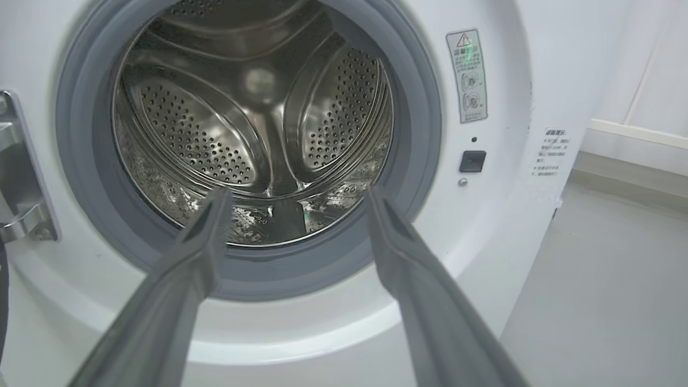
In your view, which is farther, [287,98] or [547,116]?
[287,98]

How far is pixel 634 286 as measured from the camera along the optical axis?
944mm

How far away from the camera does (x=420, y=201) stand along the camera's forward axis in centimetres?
35.3

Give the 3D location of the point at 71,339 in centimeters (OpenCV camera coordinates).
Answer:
(-29.1, 15.8, 33.1)

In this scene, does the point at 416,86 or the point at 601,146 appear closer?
the point at 416,86

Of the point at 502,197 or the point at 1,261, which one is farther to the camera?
the point at 502,197

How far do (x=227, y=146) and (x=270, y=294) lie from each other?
40.2cm

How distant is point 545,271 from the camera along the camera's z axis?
0.965 metres

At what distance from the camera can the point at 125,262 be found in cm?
32.4

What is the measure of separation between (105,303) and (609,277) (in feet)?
3.783

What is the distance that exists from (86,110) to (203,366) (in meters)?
0.309

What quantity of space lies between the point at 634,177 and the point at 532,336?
107.0 centimetres

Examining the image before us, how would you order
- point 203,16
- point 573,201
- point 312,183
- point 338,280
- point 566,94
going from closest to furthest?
point 566,94, point 338,280, point 203,16, point 312,183, point 573,201

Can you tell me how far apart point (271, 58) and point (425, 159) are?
411 millimetres

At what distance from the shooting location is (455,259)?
38.9 cm

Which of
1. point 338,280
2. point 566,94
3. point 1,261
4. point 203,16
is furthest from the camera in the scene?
point 203,16

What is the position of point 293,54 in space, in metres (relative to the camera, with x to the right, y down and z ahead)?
(-0.094, -0.260, 0.611)

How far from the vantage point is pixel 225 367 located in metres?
0.394

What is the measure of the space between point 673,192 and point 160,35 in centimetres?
178.1

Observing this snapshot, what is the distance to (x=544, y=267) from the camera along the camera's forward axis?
0.979 meters

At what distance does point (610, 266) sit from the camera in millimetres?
1009

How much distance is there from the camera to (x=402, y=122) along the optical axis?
340 mm

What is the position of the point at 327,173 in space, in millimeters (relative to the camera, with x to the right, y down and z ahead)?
(-38, -44, 748)
